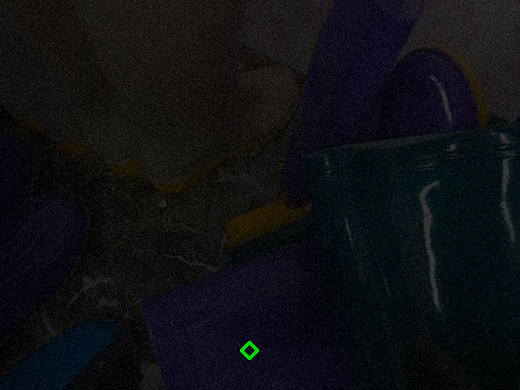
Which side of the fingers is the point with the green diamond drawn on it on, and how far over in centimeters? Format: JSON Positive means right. {"right_cm": -1.2}
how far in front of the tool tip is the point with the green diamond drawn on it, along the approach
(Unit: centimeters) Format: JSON {"estimate_cm": 6.6}
